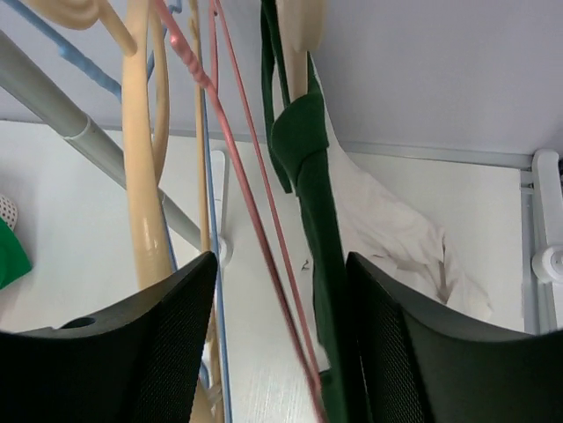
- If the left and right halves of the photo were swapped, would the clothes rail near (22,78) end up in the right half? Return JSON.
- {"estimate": "yes"}
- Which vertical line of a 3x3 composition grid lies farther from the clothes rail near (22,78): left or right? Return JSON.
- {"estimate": "right"}
